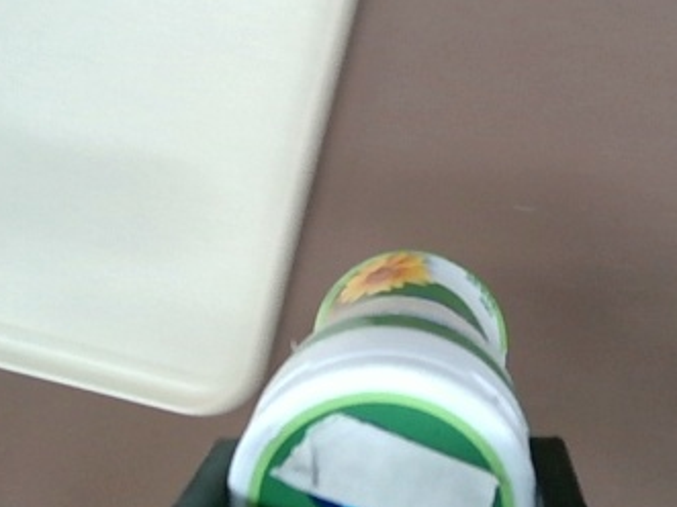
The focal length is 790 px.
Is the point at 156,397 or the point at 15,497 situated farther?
the point at 15,497

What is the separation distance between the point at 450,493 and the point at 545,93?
26.5 cm

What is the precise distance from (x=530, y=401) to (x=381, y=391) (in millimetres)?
299

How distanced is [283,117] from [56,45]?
110 millimetres

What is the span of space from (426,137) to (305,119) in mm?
58

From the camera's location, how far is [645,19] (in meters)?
0.34

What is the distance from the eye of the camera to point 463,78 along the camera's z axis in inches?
14.32

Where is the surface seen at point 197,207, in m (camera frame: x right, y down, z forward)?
(-0.068, -0.023, 0.396)

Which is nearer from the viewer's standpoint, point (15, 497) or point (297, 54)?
point (297, 54)

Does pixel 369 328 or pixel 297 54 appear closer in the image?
pixel 369 328

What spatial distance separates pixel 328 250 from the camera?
1.308 ft

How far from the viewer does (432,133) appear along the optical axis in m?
0.37

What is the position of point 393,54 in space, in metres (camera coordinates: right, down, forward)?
(0.026, -0.093, 0.363)

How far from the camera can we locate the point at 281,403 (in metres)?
0.14

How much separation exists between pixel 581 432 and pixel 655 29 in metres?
0.21

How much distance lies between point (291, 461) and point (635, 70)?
0.939 ft

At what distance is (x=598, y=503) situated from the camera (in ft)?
1.41

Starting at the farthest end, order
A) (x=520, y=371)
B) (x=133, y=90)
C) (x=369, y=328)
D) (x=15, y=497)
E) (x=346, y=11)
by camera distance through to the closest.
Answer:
1. (x=15, y=497)
2. (x=520, y=371)
3. (x=133, y=90)
4. (x=346, y=11)
5. (x=369, y=328)

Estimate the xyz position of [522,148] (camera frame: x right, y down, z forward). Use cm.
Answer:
(8.9, -5.1, 37.1)

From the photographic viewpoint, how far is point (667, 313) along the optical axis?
38.9 cm

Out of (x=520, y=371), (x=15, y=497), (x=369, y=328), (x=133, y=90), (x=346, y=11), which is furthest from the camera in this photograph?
(x=15, y=497)

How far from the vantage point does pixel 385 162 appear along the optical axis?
14.99 inches

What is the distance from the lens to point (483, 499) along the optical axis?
0.445ft
